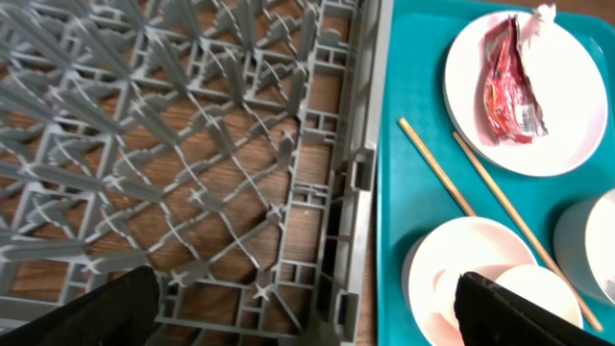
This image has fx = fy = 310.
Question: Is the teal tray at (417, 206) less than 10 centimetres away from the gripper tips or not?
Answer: No.

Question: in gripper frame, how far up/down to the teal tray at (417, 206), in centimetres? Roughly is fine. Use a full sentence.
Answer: The gripper's vertical error to the teal tray at (417, 206), expressed in its own frame, is 9 centimetres down.

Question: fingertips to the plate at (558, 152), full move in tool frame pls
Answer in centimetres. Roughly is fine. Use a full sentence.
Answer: Using the gripper's own axes, the move from the fingertips to the plate at (558, 152) is 27 centimetres to the right, 5 centimetres down and 24 centimetres forward.

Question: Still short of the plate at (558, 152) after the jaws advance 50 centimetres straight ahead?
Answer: No.

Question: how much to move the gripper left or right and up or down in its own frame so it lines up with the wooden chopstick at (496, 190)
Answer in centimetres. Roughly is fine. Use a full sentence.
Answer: The alignment correction needed for the wooden chopstick at (496, 190) in the end effector's frame is 19 centimetres to the right and 8 centimetres down.

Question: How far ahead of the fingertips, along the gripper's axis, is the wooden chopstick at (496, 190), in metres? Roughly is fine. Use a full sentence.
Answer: For the fingertips to be even with the wooden chopstick at (496, 190), the arm must advance 0.21 metres.

